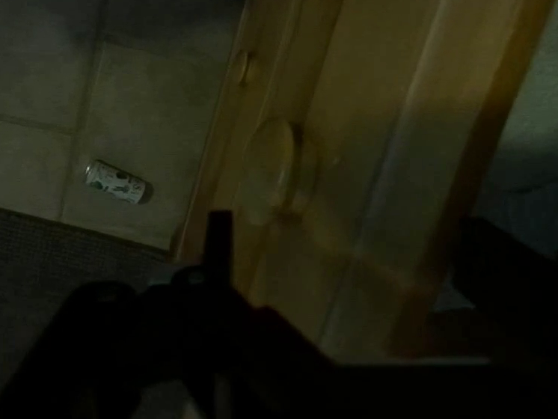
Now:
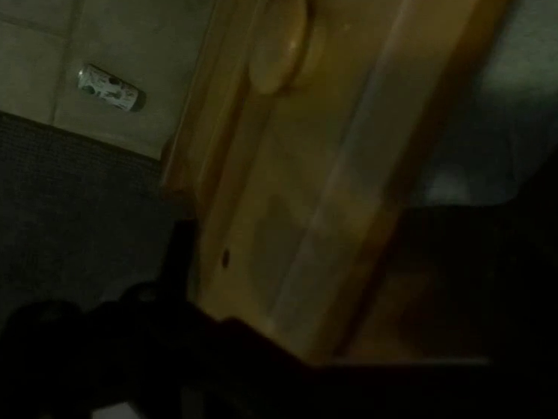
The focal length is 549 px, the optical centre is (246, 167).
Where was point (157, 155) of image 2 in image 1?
[166, 245]
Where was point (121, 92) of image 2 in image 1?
[129, 186]
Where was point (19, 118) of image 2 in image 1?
[27, 216]
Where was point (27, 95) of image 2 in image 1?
[35, 193]
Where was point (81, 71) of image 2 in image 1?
[88, 167]
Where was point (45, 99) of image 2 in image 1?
[53, 196]
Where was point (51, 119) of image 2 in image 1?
[59, 215]
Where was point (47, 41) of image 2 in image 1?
[55, 140]
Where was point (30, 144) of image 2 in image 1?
[38, 242]
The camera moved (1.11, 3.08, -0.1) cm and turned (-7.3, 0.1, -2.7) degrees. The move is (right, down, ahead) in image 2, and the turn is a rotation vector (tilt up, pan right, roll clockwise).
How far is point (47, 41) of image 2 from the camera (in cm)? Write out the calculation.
In image 1: (55, 140)
Lens distortion: small
Without the rotation = (55, 140) rotated by (7.3, -0.1, 2.7) degrees = (54, 60)
Shift in y = 60 - 41 = 19 px
Pixels from centre = 60 - 167 = -107 px
Depth = (focal length · move down - pixels from centre · move ahead) / shift = (549 · 3.08 - (-107) · (-0.1)) / 19 = (1690.92 - 10.7) / 19 = 1680.22 / 19 = 88.4 cm
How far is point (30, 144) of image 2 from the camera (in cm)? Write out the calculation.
In image 1: (38, 242)
Lens distortion: small
Without the rotation = (38, 242) rotated by (7.3, -0.1, 2.7) degrees = (37, 162)
Shift in y = 162 - 144 = 18 px
Pixels from centre = 162 - 167 = -5 px
Depth = (focal length · move down - pixels from centre · move ahead) / shift = (549 · 3.08 - (-5) · (-0.1)) / 18 = (1690.92 - 0.5) / 18 = 1690.42 / 18 = 93.9 cm
